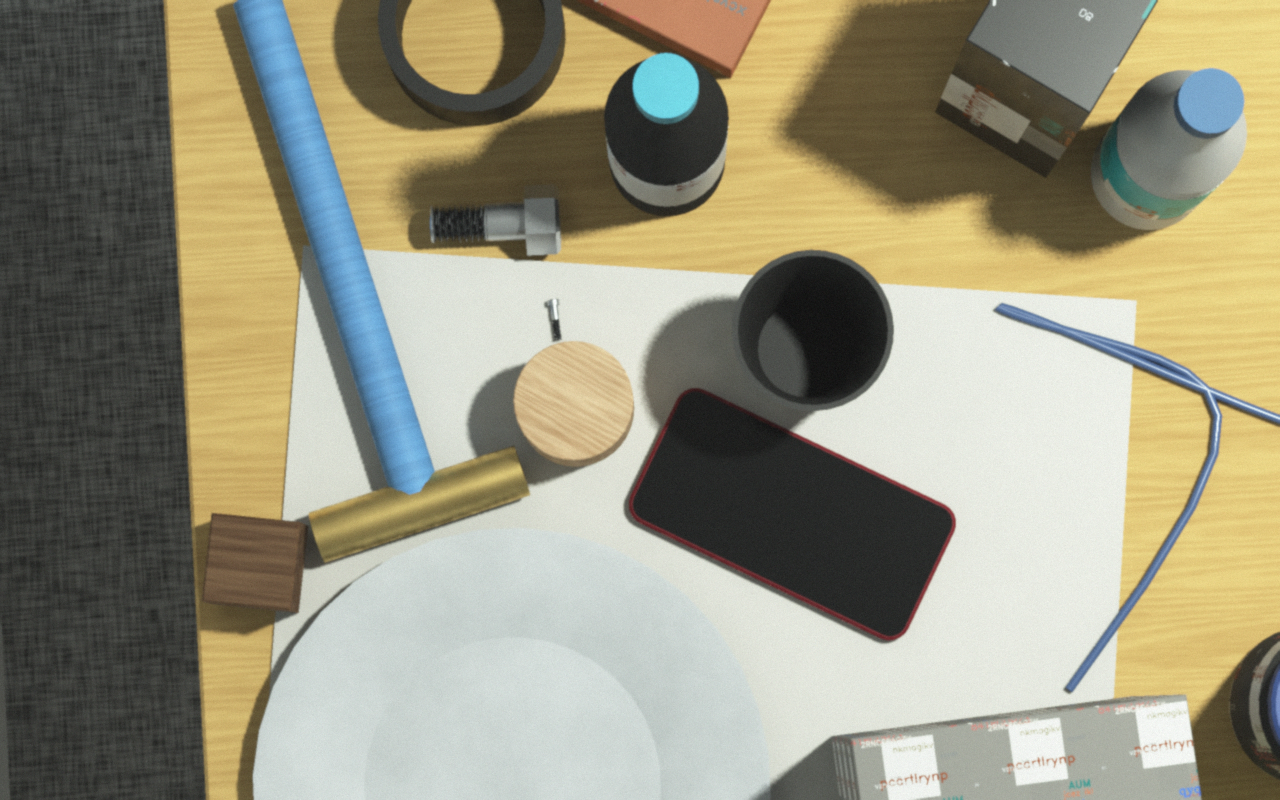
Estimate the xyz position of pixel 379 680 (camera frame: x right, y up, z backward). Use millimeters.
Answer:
(-133, -143, -1939)

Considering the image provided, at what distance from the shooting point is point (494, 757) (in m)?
1.938

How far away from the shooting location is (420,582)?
193.7 cm

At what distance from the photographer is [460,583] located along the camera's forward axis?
6.357 ft

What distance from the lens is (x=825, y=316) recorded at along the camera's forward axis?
6.413 feet

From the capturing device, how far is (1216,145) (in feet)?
5.860

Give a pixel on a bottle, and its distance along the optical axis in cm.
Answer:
(1170, 147), 179.1 cm

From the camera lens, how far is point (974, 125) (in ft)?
6.364

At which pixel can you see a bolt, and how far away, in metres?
(506,221), 1.941 metres

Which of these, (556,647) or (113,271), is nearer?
(556,647)

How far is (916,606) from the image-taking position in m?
1.938

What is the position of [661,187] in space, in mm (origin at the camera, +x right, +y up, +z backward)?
(10, 104, -1857)

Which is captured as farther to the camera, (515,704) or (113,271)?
(113,271)

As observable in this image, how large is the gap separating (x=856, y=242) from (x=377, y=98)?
259 millimetres

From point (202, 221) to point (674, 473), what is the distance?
277mm

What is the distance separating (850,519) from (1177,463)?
17.1 cm

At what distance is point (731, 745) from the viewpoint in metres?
1.928

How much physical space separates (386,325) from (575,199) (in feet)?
0.388
